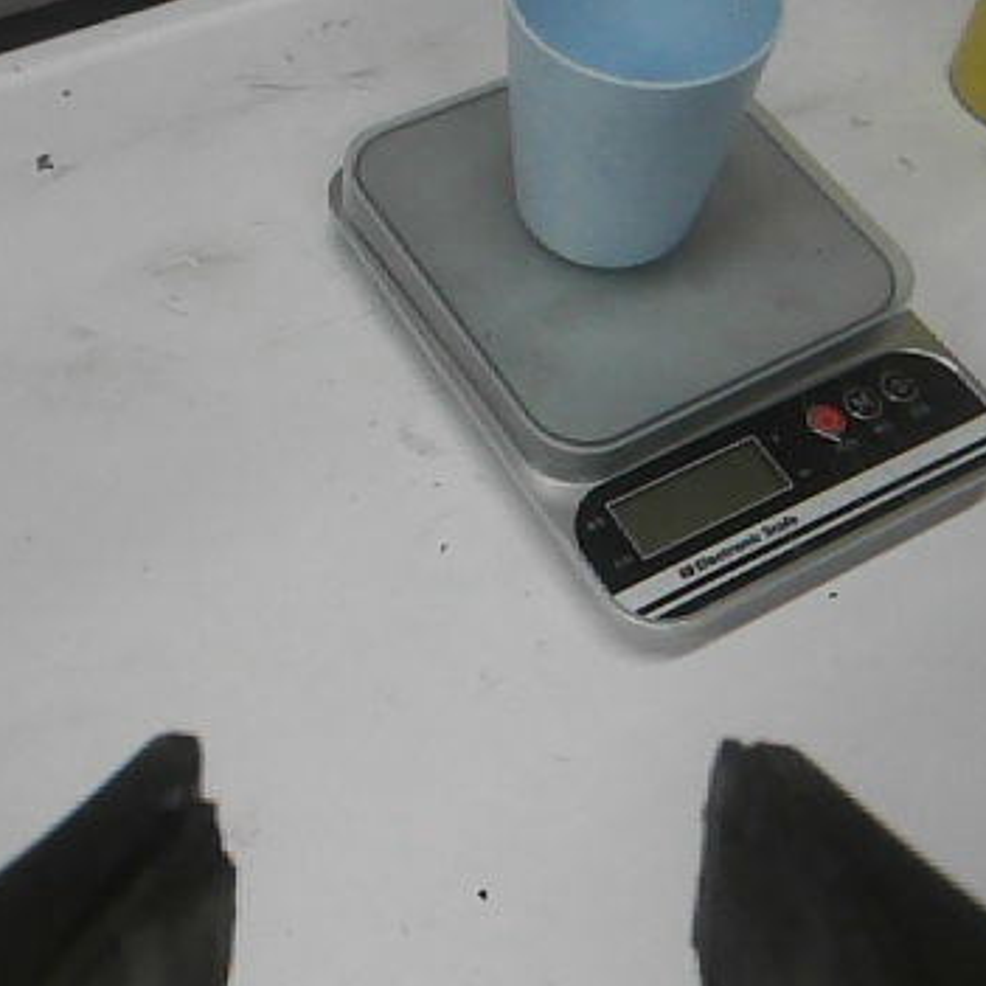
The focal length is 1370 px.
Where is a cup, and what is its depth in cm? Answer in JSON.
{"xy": [644, 7], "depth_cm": 40.9}
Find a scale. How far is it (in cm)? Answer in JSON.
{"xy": [726, 414], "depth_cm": 41.7}
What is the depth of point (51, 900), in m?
0.09
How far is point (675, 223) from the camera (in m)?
0.41
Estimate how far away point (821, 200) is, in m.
0.45
